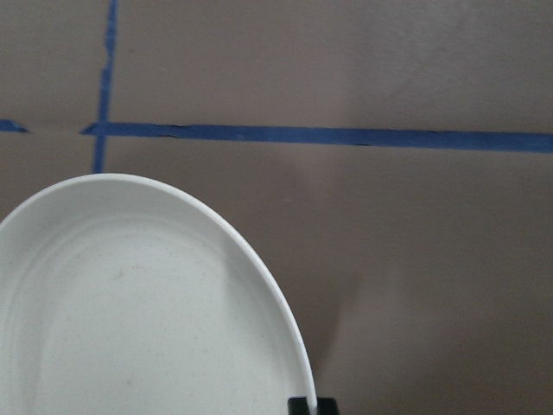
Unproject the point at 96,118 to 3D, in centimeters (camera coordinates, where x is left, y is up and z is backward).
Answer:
(13.5, 6.6, -29.8)

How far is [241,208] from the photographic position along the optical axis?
0.259 m

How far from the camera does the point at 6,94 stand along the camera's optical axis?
1.068ft

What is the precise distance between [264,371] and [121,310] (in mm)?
83

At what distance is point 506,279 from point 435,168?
2.75 inches

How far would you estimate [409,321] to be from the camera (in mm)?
225

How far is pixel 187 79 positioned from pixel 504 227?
217 millimetres

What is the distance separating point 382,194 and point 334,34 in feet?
0.338

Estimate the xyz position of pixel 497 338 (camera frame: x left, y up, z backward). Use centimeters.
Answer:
(-11.7, -7.0, -21.1)

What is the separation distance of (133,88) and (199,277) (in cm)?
16.5

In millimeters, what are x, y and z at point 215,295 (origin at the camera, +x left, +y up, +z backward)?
(30, -43, -192)

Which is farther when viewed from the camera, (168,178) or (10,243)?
(168,178)

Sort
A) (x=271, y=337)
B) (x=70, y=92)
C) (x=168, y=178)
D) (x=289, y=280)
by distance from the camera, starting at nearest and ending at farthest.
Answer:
(x=271, y=337)
(x=289, y=280)
(x=168, y=178)
(x=70, y=92)

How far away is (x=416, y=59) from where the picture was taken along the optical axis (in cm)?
23.0

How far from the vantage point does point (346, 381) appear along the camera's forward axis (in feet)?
0.768

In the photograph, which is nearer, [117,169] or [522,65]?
[522,65]

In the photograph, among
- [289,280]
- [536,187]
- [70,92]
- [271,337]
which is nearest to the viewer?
[271,337]

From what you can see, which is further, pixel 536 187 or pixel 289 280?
pixel 289 280

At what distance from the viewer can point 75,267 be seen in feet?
0.707

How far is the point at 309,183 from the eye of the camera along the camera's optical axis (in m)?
0.246

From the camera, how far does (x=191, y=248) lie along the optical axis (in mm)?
197

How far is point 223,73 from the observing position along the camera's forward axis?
0.876ft

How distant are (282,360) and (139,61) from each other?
228 millimetres
